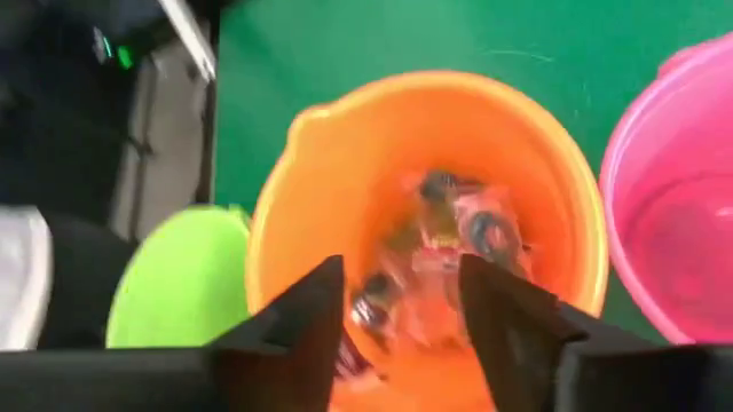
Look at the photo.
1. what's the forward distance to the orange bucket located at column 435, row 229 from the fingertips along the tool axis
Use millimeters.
111 mm in the pointing direction.
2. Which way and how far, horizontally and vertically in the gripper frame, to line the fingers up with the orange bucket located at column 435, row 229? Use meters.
To center the orange bucket located at column 435, row 229 on the tool axis, the gripper moves 0.027 m to the right and 0.036 m down.
